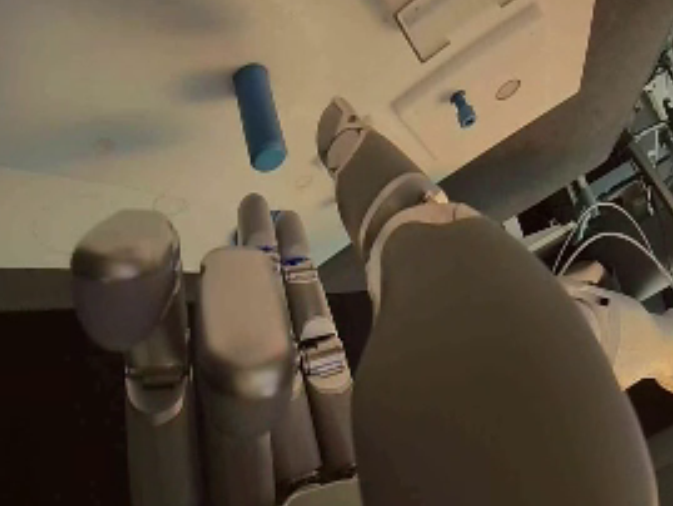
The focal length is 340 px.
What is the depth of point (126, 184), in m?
0.161
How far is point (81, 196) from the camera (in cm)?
14.9
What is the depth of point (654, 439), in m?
2.235
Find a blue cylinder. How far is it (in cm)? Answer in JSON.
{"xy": [258, 116], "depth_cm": 12.8}
